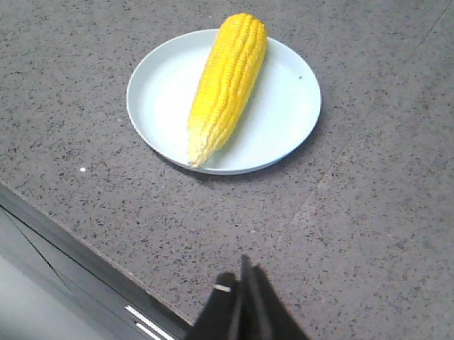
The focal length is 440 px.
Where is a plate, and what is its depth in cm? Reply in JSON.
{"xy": [278, 119], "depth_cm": 42.4}
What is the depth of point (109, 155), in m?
0.398
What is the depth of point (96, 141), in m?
0.406
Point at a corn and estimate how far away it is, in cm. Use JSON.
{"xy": [235, 60], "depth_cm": 40.1}
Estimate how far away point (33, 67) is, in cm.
45.7
